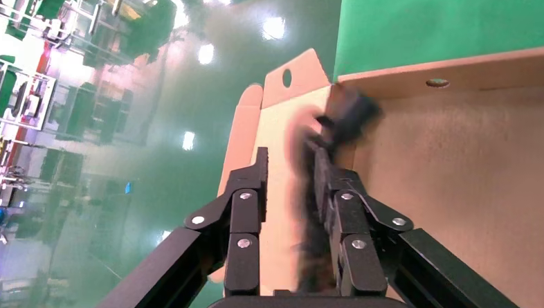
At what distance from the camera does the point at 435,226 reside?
0.851ft

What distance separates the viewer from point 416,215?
0.271 metres

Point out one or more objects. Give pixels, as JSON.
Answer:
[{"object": "power cord", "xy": [354, 114]}]

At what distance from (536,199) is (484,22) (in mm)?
167

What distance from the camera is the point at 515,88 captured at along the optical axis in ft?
0.807

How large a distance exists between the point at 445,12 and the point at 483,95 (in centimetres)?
10.3

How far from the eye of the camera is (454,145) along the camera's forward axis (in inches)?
10.40

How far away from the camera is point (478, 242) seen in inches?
9.34

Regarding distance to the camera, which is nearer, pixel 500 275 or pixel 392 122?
pixel 500 275

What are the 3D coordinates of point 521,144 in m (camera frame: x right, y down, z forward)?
(0.197, -0.008, 0.234)

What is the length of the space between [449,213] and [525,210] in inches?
2.01

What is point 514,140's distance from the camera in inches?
9.35

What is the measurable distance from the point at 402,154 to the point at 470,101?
0.073 m

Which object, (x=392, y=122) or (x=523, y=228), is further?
(x=392, y=122)

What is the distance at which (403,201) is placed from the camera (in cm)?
28.2

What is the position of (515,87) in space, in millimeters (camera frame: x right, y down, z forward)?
(201, -55, 246)

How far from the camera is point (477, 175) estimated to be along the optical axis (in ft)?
0.814
